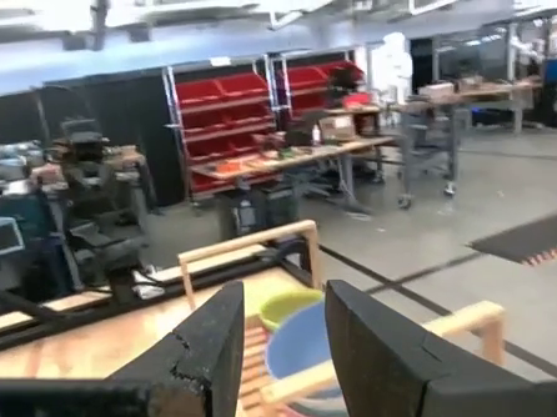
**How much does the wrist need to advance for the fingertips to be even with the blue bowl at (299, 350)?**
Still 32.0 cm.

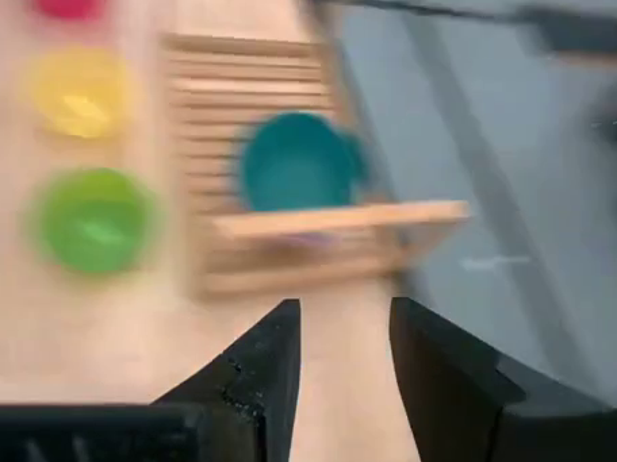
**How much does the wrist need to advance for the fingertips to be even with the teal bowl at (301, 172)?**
Still 42.0 cm.

